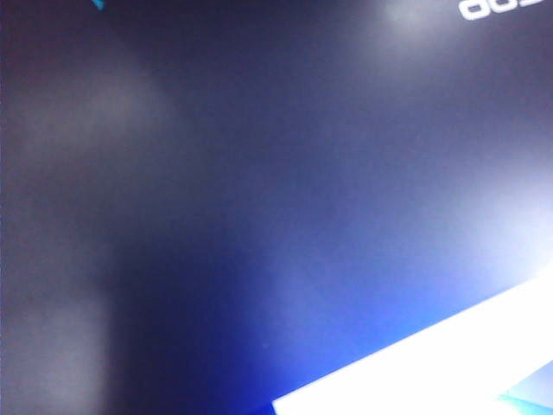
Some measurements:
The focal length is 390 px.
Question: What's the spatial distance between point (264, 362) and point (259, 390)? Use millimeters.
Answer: 5 mm

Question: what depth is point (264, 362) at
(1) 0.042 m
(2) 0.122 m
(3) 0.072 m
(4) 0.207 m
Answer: 3

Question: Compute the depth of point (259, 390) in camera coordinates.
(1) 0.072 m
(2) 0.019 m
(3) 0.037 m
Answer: 1

